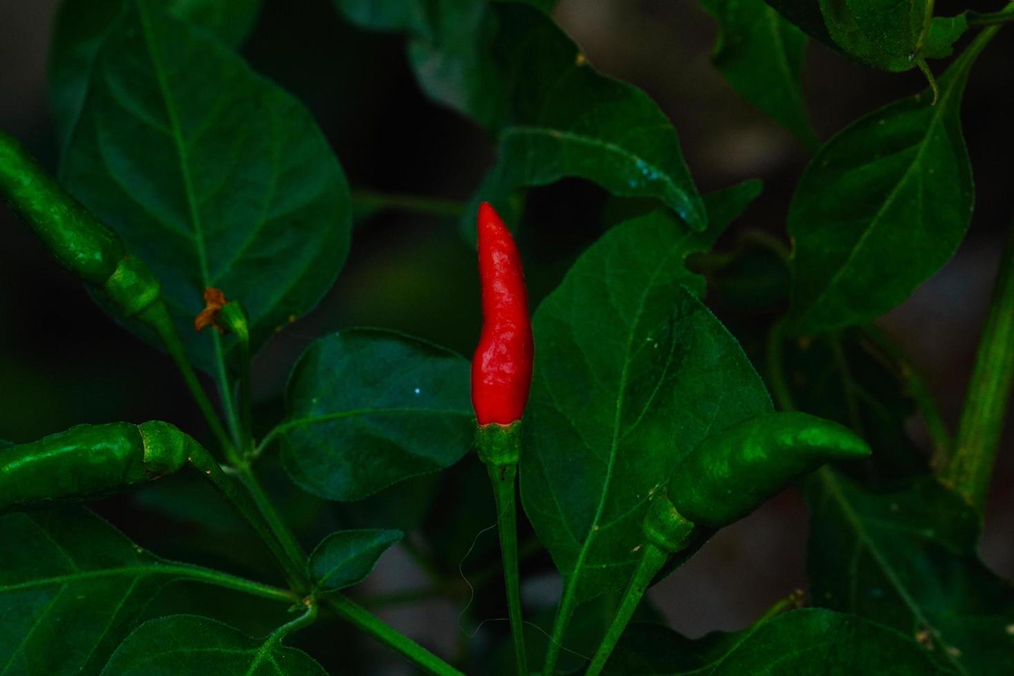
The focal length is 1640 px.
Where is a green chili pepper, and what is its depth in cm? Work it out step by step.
Pixel: (755, 463)
Endpoints: (670, 500), (847, 429)
Span in pixels = √((847 − 670)² + (500 − 429)²) = 191 px
Physical span ≈ 2.4 cm
Distance from the camera = focal length × physical span / span in pixels = 1640 × 2.4 / 191 = 20.6 cm
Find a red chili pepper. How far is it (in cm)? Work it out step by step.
Pixel: (500, 327)
Endpoints: (488, 204), (502, 423)
Span in pixels = √((502 − 488)² + (423 − 204)²) = 219 px
Physical span ≈ 3.1 cm
Distance from the camera = focal length × physical span / span in pixels = 1640 × 3.1 / 219 = 23.2 cm
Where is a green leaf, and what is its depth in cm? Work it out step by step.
Pixel: (621, 397)
Endpoints: (567, 613), (670, 218)
Span in pixels = √((670 − 567)² + (613 − 218)²) = 408 px
Physical span ≈ 6.1 cm
Distance from the camera = focal length × physical span / span in pixels = 1640 × 6.1 / 408 = 24.5 cm
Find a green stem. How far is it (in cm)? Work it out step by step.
Pixel: (187, 370)
Endpoints: (150, 305), (235, 461)
Span in pixels = √((235 − 150)² + (461 − 305)²) = 178 px
Physical span ≈ 2.7 cm
Distance from the camera = focal length × physical span / span in pixels = 1640 × 2.7 / 178 = 24.9 cm
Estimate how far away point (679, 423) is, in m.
0.24
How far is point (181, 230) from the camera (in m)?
0.28
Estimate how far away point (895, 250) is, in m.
0.26
